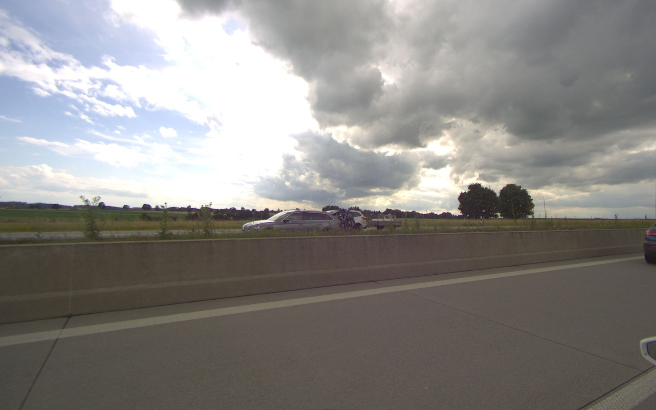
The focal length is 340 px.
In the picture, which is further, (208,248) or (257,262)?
(257,262)

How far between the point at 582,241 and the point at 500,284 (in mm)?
7588

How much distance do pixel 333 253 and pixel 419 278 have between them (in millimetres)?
1931

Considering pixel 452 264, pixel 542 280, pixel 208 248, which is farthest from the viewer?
pixel 452 264

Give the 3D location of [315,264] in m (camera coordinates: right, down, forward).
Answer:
(-0.28, 1.05, 6.40)

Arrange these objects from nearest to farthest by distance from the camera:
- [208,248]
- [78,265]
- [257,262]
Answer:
[78,265], [208,248], [257,262]

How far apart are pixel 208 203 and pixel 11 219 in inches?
229

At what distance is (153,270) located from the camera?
16.4 feet

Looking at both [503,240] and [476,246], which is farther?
[503,240]

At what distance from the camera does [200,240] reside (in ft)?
17.8

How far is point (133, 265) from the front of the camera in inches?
192

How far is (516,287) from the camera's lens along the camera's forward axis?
632 centimetres

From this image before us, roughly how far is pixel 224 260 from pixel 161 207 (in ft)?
4.45

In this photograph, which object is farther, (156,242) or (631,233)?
(631,233)

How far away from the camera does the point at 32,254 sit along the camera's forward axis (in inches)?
170

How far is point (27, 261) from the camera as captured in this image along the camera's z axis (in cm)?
430

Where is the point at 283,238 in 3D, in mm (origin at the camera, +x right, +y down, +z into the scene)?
(-853, 548, 6130)

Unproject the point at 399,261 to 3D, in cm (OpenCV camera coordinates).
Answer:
(152, 115, 743)

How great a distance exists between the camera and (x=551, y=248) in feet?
35.1

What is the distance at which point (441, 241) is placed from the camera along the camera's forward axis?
26.8 feet

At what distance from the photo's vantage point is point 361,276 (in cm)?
680

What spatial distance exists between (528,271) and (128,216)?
25.4 metres

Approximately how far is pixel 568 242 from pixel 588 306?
7.13 m
